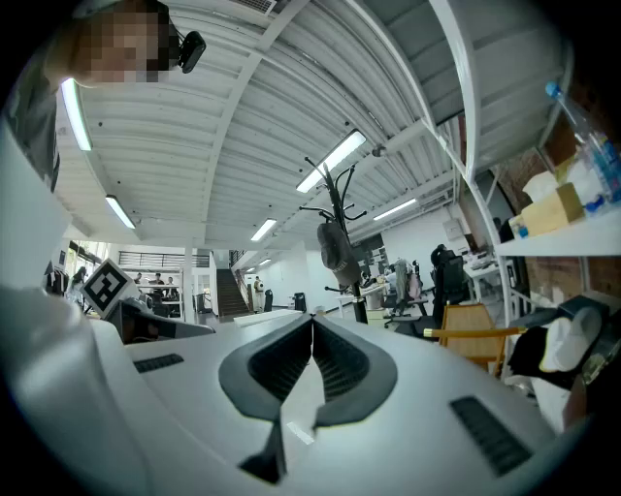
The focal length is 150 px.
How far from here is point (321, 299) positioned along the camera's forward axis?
4.640 metres

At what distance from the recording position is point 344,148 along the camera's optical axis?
1.510 m

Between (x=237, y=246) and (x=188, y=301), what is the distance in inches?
81.97

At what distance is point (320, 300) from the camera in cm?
462.3

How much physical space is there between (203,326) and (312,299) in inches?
181.52

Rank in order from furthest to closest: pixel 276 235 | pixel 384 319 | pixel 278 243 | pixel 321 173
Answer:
pixel 278 243
pixel 276 235
pixel 384 319
pixel 321 173

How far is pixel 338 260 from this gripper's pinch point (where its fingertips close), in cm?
45.0

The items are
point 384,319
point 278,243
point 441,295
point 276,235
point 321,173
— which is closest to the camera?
point 321,173

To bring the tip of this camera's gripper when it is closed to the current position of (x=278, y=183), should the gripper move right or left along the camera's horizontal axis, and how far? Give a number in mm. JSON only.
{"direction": "left", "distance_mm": 573}

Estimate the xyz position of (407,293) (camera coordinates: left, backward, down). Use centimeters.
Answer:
(-162.9, -217.7, 80.7)

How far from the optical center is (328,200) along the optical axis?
3258 millimetres

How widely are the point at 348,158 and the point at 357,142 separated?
29.60 inches

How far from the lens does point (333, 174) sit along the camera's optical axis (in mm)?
2492

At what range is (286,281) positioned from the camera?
477.7 centimetres

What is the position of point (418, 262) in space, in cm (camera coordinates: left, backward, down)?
(-322.6, -382.4, 48.9)

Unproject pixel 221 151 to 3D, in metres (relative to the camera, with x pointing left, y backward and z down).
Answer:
(1.219, -1.602, -1.284)

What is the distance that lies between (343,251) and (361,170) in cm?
225.6

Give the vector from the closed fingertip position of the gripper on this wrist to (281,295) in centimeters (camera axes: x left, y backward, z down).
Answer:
(99.6, -465.4, 164.9)

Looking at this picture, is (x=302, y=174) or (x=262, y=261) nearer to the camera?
(x=302, y=174)

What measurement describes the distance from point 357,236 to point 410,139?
11.097ft

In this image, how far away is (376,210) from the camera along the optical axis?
390.1 centimetres

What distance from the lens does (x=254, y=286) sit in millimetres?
4616

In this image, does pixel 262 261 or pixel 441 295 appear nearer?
pixel 441 295

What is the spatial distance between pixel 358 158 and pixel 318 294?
12.926 ft

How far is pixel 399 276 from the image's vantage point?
7.376ft

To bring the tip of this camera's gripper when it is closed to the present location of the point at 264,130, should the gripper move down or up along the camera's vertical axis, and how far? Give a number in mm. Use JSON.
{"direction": "up", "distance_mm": 1476}
